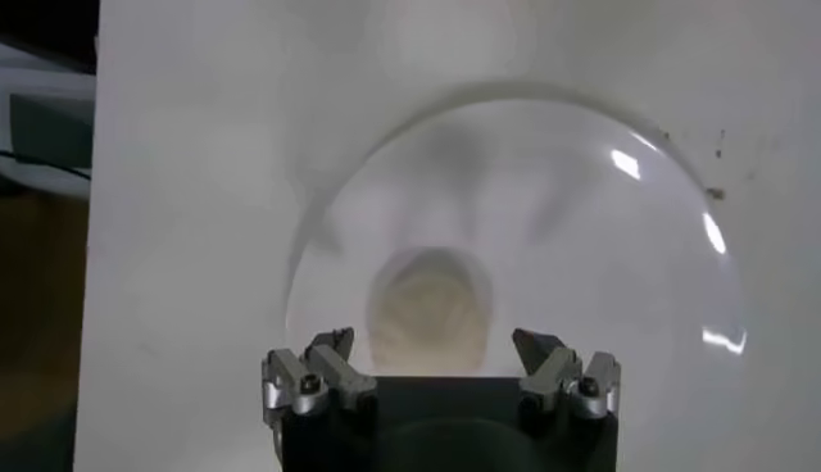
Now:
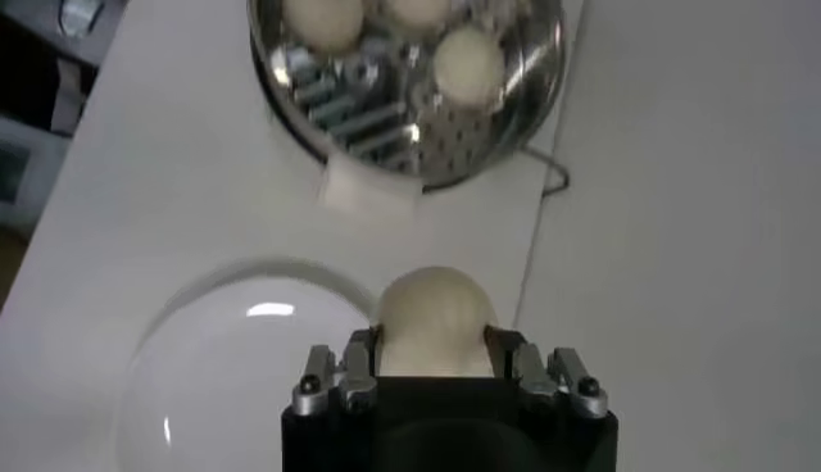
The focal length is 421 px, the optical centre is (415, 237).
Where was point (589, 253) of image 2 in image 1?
out of view
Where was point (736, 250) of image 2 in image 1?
out of view
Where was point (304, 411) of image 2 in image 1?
on the gripper
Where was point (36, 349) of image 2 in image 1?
[161, 321]
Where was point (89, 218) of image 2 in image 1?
[177, 106]
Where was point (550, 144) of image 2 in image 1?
out of view
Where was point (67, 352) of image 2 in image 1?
[202, 319]
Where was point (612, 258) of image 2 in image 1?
out of view
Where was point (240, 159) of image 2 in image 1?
out of view
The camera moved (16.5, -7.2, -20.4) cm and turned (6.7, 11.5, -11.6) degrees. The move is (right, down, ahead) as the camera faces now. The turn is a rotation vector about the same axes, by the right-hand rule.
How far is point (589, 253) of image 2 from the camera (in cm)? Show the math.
In image 1: out of view, so can't triangulate
Estimated depth ≈ 64.8 cm
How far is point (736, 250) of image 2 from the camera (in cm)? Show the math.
In image 1: out of view, so can't triangulate
Estimated depth ≈ 73.3 cm
